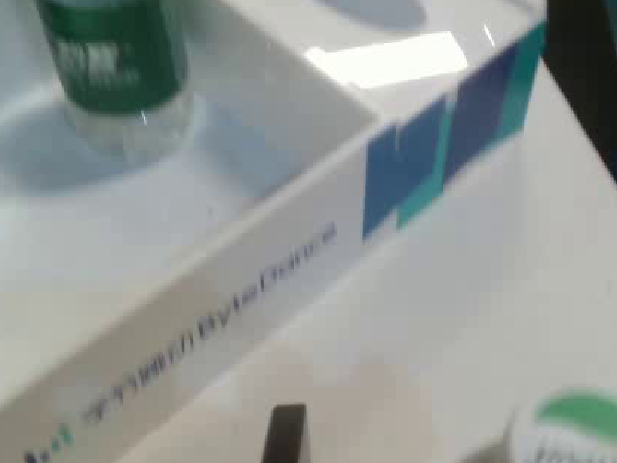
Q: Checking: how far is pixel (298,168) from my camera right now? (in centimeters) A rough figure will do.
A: Looks like 45 cm.
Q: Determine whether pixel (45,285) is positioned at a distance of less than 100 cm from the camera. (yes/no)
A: yes
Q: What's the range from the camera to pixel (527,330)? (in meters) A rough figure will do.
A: It's about 0.39 m away.
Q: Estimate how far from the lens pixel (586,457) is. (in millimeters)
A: That's 161 mm.
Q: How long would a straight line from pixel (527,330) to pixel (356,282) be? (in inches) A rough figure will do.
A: Around 3 in.
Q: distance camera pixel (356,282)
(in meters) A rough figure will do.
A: Around 0.41 m.
